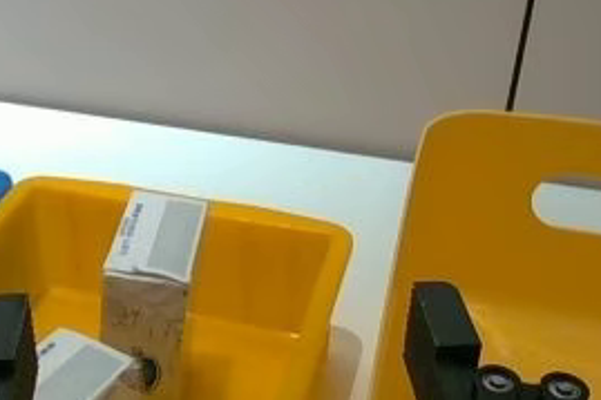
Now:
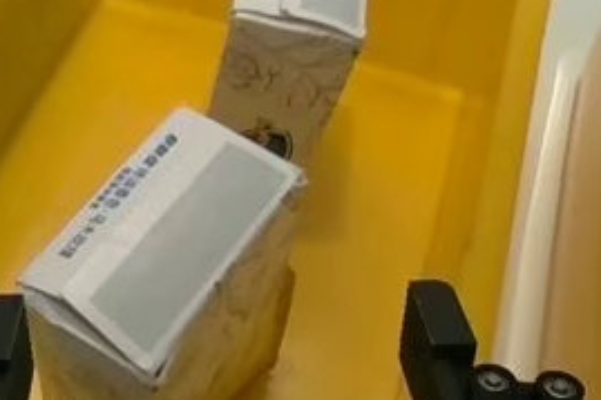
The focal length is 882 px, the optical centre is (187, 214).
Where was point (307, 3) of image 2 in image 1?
[151, 263]
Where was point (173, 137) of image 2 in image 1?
[52, 343]
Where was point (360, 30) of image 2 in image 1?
[186, 277]
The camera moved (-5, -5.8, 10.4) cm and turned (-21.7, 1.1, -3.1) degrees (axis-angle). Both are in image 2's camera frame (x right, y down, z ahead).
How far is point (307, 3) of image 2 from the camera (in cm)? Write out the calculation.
Same point in image 1: (151, 263)
Lens distortion: small
Corrected for the turn = (151, 263) rotated by (21.7, -1.1, 3.1) degrees = (138, -84)
Shift in x = 138 - 307 = -169 px
Pixels from centre = 138 - 187 = -49 px
Depth = (focal length · move right - pixels from centre · move ahead) / shift = (882 · (-5) - (-49) · 10.4) / (-169) = (-4410 - (-509.6)) / (-169) = -3900.4 / (-169) = 23.1 cm
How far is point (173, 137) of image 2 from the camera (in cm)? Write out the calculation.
Same point in image 1: (52, 343)
Lens distortion: small
Corrected for the turn = (52, 343) rotated by (21.7, -1.1, 3.1) degrees = (34, -4)
Shift in y = -4 - 137 = -141 px
Pixels from centre = -4 - 214 = -218 px
Depth = (focal length · move down - pixels from centre · move ahead) / shift = (882 · (-5.8) - (-218) · 10.4) / (-141) = (-5115.6 - (-2267.2)) / (-141) = -2848.4 / (-141) = 20.2 cm
